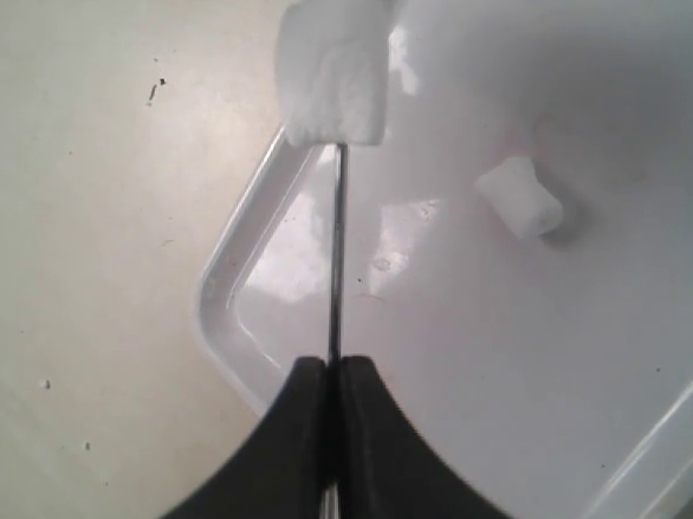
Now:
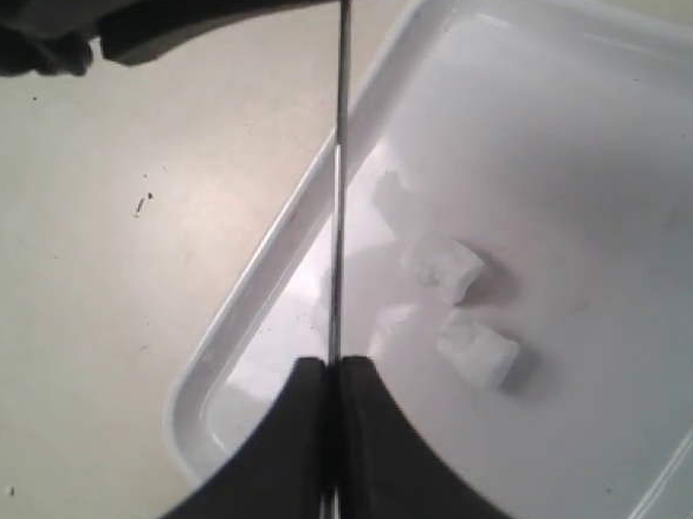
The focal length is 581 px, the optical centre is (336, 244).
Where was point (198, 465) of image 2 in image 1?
[228, 354]
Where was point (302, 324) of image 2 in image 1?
[328, 211]
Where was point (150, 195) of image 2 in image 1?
[163, 81]
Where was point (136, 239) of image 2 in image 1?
[151, 130]
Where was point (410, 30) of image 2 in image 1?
out of view
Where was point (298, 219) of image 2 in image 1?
hidden
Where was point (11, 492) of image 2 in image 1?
[46, 385]
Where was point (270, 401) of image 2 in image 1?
[297, 290]
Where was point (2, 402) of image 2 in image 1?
[31, 300]
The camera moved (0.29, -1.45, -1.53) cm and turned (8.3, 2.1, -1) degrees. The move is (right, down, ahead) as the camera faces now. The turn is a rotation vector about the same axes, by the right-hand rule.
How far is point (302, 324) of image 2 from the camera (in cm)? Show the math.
In image 1: (328, 211)
Lens distortion: small
With the camera's turn undone = (328, 211) rotated by (-8.3, -2.1, 1) degrees = (306, 295)
Shift in y = 295 - 324 = -29 px
Pixels from centre = 295 - 244 = 51 px
Depth = (focal length * move down - pixels from centre * move ahead) / shift = (581 * (-1.45) - 51 * (-1.53)) / (-29) = (-842.45 - (-78.03)) / (-29) = -764.42 / (-29) = 26.4 cm
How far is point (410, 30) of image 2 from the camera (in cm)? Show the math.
In image 1: out of view, so can't triangulate
Depth ≈ 26.6 cm
